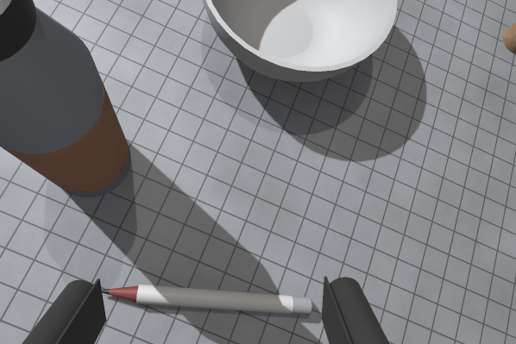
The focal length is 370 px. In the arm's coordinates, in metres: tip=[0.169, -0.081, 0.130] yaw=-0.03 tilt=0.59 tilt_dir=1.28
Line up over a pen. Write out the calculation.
Pen: pixel (214, 299)
Where the gripper would land: (195, 283)
Offset right in the image ≈ 0.010 m
Offset up in the image ≈ -0.009 m
Image right, in the arm's axes = (cos(yaw), sin(yaw)) = (cos(-0.03), sin(-0.03)) = (1.000, -0.030)
Image up, in the arm's axes = (-sin(yaw), cos(yaw)) = (0.030, 1.000)
Move = offset right * image right + offset up * image up = 0.010 * (1.000, -0.030) + (-0.009) * (0.030, 1.000) = (0.010, -0.009) m
New position = tip + move = (0.169, -0.081) + (0.010, -0.009) = (0.179, -0.090) m
Length of the move = sqrt(0.010^2 + (-0.009)^2) = 0.013 m
Already lined up (within 0.02 m)? 0.013 < 0.02, so yes
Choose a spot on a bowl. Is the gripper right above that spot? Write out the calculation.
Bowl: pixel (300, 19)
Where the gripper would land: (195, 283)
Offset right in the image ≈ 0.072 m
Offset up in the image ≈ 0.188 m
Image right, in the arm's axes = (cos(yaw), sin(yaw)) = (cos(-0.03), sin(-0.03)) = (1.000, -0.030)
Image up, in the arm's axes = (-sin(yaw), cos(yaw)) = (0.030, 1.000)
Move = offset right * image right + offset up * image up = 0.072 * (1.000, -0.030) + 0.188 * (0.030, 1.000) = (0.078, 0.186) m
New position = tip + move = (0.169, -0.081) + (0.078, 0.186) = (0.247, 0.105) m
Length of the move = sqrt(0.078^2 + 0.186^2) = 0.202 m
Lined up (within 0.02 m)? 0.202 >= 0.02, so no
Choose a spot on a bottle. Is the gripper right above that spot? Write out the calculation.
Bottle: pixel (39, 90)
Where the gripper would land: (195, 283)
Offset right in the image ≈ -0.055 m
Offset up in the image ≈ 0.061 m
Image right, in the arm's axes = (cos(yaw), sin(yaw)) = (cos(-0.03), sin(-0.03)) = (1.000, -0.030)
Image up, in the arm's axes = (-sin(yaw), cos(yaw)) = (0.030, 1.000)
Move = offset right * image right + offset up * image up = -0.055 * (1.000, -0.030) + 0.061 * (0.030, 1.000) = (-0.053, 0.063) m
New position = tip + move = (0.169, -0.081) + (-0.053, 0.063) = (0.116, -0.018) m
Length of the move = sqrt((-0.053)^2 + 0.063^2) = 0.082 m
Lined up (within 0.02 m)? 0.082 >= 0.02, so no
